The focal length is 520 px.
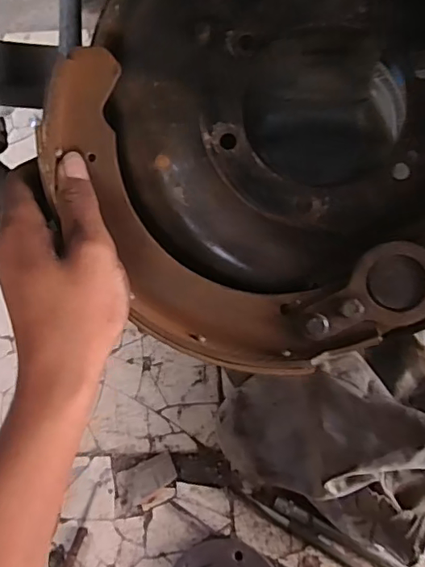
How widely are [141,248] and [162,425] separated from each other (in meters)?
0.45

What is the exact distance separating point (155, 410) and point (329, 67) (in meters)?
0.53

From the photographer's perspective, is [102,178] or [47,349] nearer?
[47,349]

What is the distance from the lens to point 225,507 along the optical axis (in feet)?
2.16

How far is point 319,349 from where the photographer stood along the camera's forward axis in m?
0.29

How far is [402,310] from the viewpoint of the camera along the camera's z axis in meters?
0.28

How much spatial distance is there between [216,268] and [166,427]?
443mm

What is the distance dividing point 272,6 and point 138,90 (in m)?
0.09

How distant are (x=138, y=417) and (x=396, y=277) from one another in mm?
504

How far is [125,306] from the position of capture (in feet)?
0.89

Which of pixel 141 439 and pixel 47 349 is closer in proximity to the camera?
pixel 47 349

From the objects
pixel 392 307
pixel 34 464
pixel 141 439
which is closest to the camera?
pixel 34 464

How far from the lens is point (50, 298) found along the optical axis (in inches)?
9.99

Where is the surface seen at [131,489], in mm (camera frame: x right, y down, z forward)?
(-103, 252, 666)

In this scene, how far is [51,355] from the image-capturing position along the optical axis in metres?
0.26

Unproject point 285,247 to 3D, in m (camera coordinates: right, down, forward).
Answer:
(0.042, -0.022, 0.306)

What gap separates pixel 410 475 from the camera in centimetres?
55.6

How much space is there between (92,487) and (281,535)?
0.767 feet

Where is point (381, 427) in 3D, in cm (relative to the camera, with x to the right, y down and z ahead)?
(16.3, 13.8, 54.3)

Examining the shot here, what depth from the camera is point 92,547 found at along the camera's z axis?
2.094 ft

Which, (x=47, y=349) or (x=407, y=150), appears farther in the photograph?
(x=407, y=150)

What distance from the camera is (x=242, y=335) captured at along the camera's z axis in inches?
11.61

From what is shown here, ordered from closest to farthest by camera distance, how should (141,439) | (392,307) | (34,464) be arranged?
1. (34,464)
2. (392,307)
3. (141,439)
